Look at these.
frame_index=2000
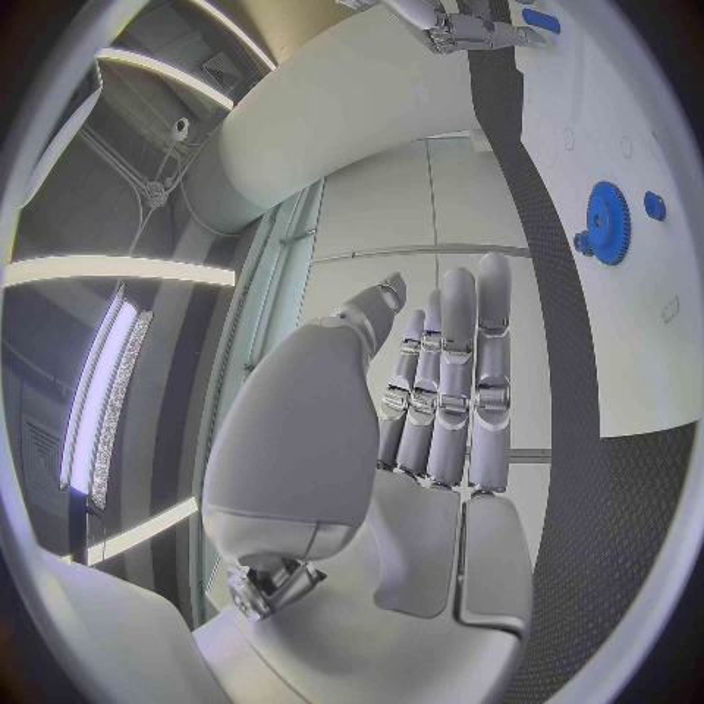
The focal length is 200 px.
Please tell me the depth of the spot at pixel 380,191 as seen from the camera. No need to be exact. 1.4 meters
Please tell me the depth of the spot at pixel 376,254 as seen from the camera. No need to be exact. 1.3 meters
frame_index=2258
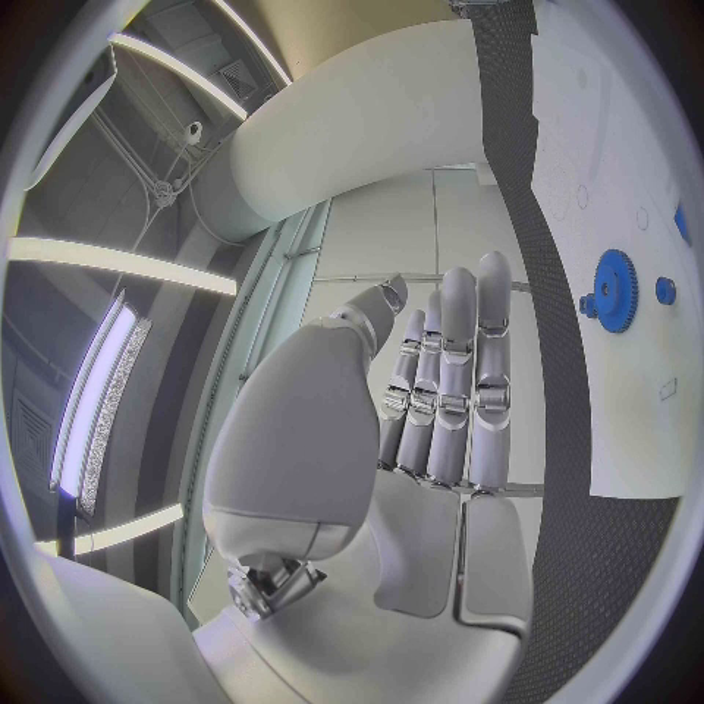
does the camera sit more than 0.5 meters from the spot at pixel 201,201 yes
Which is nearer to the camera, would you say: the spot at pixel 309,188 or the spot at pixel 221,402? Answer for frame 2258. the spot at pixel 309,188
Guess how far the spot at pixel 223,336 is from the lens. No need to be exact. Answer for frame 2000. 1.6 meters
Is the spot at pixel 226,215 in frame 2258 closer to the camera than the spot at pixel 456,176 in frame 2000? no
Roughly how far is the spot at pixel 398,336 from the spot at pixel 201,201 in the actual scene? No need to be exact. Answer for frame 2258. 1.9 meters
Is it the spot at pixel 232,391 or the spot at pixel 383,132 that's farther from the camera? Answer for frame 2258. the spot at pixel 232,391
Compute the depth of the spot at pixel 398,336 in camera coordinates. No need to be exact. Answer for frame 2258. 1.1 meters
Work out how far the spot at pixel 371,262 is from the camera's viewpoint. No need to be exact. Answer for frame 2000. 1.3 meters
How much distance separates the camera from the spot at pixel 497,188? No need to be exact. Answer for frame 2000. 1.0 meters
